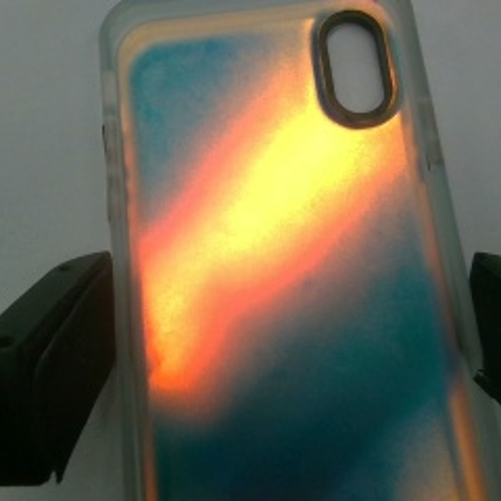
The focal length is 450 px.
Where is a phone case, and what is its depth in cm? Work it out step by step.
Pixel: (297, 341)
Endpoints: (116, 262), (456, 242)
Apparent span = sqrt((456 - 116)**2 + (262 - 242)**2) = 341 px
Real span ~ 6.6 cm
Distance from the camera = focal length * real span / apparent span = 450 * 6.6 / 341 = 8.7 cm
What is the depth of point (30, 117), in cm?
11.1
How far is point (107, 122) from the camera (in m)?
0.094
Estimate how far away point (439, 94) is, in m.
0.113
